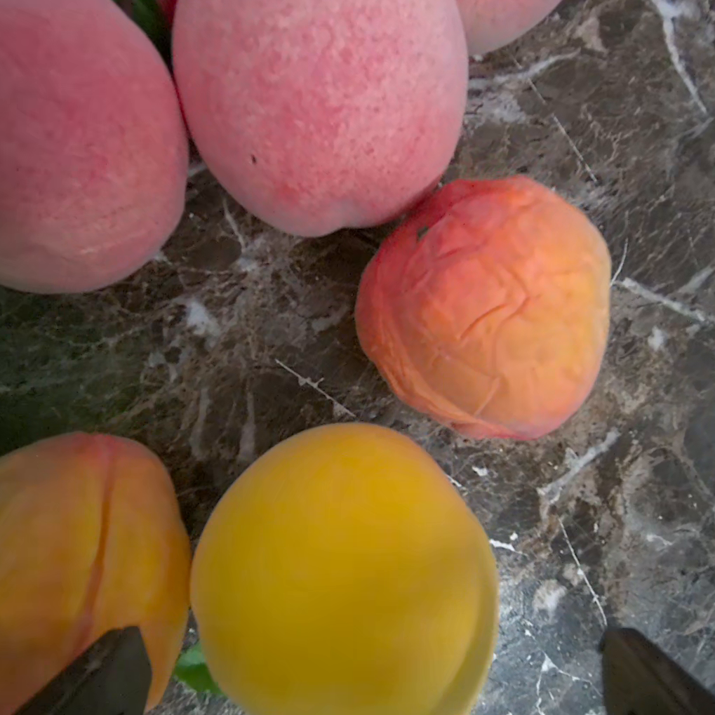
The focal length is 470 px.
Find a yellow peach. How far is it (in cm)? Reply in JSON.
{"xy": [344, 546], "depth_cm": 10.2}
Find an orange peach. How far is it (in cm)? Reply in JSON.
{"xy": [15, 582], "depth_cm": 9.9}
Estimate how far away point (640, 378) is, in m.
0.196
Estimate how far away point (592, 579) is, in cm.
18.6
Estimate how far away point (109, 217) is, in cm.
11.8
